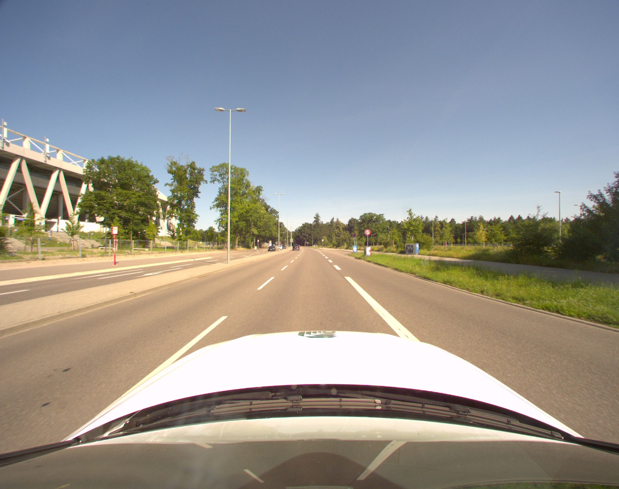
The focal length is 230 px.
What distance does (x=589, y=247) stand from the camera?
1178 centimetres

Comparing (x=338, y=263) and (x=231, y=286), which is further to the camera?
(x=338, y=263)

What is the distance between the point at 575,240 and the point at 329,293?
14.2 meters

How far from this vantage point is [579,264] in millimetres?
12322

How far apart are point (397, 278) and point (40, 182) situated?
94059mm

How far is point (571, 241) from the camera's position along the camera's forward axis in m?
12.7

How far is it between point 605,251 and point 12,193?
107 m

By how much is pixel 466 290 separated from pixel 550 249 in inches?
469

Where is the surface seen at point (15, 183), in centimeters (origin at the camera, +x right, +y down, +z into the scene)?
(-7648, -1506, 5940)

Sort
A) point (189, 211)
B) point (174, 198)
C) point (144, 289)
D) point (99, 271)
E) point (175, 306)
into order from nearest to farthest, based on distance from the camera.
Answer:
point (175, 306) < point (144, 289) < point (99, 271) < point (174, 198) < point (189, 211)

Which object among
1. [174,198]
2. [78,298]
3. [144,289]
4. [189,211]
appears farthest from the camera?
[189,211]

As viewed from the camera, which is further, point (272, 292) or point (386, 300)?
point (272, 292)

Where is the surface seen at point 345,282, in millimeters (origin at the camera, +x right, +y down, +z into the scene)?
(1285, 1551, 9297)

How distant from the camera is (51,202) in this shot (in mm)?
71344

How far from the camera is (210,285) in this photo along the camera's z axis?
30.0ft

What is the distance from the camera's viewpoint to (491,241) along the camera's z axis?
42.1m

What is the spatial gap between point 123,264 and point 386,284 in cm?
2194

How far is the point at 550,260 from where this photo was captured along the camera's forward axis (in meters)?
13.2

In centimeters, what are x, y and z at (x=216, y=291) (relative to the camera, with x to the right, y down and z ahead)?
(-328, 160, 776)

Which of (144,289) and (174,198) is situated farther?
(174,198)

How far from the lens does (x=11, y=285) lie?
1047 centimetres

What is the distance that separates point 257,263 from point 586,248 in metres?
20.3

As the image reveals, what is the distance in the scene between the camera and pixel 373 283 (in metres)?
8.99
